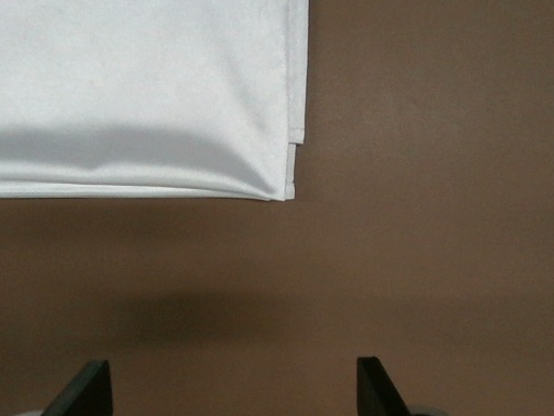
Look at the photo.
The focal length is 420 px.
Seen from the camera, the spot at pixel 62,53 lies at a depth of 27.5 cm.
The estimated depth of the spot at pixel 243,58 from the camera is 27.4 cm.
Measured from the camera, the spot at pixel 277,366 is 29.7 cm away.
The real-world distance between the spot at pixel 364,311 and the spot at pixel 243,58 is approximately 19.0 cm.
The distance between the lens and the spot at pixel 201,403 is 29.9 cm.
